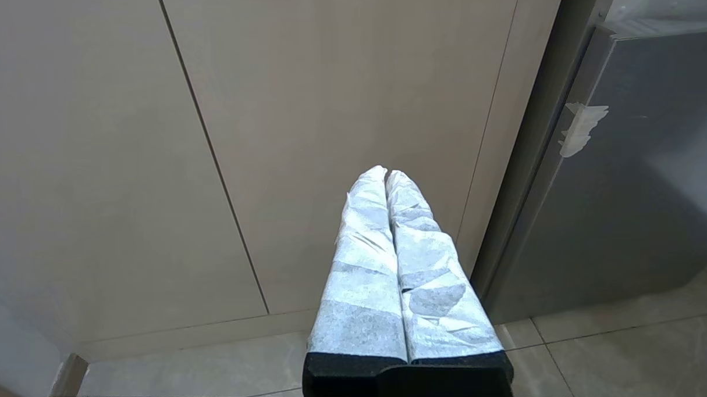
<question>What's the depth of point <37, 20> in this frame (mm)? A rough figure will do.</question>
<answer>approx. 416 millimeters</answer>
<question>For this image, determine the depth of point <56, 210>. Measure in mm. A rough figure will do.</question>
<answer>approx. 590 millimeters</answer>
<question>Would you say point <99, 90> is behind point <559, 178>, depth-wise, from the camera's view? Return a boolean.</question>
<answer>false</answer>
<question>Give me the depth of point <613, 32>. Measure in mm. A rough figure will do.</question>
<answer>approx. 518 millimeters</answer>
